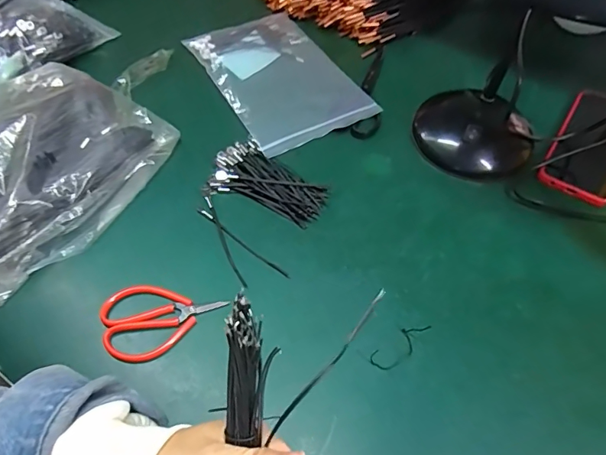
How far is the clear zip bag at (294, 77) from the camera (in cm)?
56.6
